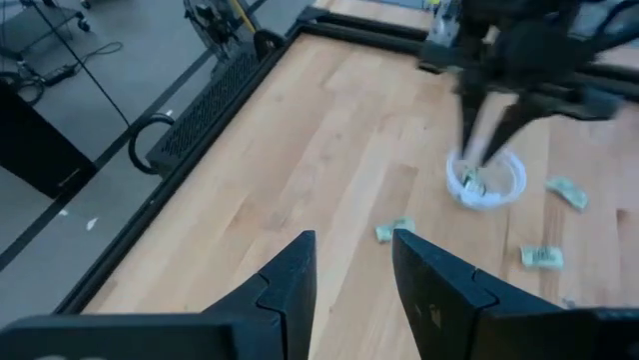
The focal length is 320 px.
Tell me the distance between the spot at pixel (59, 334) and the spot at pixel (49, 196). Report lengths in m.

1.76

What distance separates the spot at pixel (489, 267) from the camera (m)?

0.43

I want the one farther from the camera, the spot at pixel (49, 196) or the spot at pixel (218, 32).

spot at pixel (218, 32)

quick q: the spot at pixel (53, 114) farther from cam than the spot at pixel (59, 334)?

Yes.

